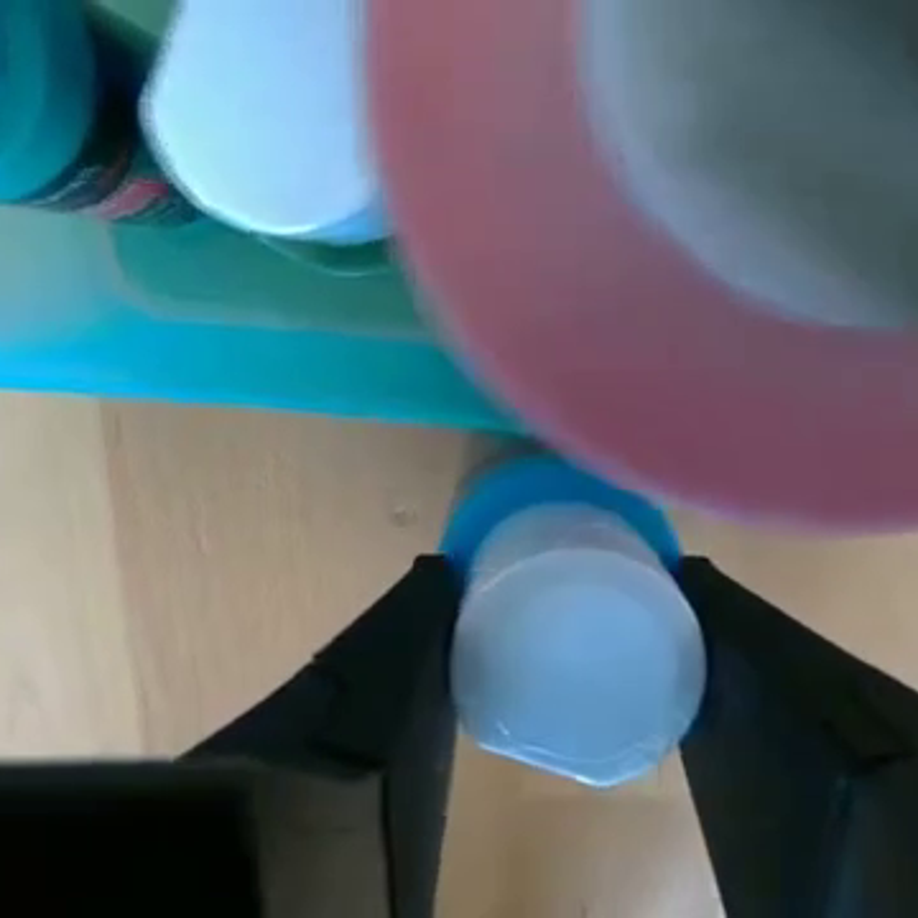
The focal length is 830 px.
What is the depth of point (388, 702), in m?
0.068
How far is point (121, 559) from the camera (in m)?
0.196
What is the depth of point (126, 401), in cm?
18.8
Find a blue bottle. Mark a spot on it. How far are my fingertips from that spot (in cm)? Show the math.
Where the fingertips would meet: pixel (571, 593), depth ≈ 10.9 cm
Blue bottle: pixel (567, 524), depth ≈ 9.5 cm
Ahead = object depth - fingertip depth = 9.5 - 10.9 = -1.4 cm
Right of the fingertips ≈ -0.2 cm
Down from the fingertips ≈ -1.0 cm
Total distance = √(ahead² + right² + down²) = √((-1.4)² + (-0.2)² + (-1.0)²) = 1.7 cm
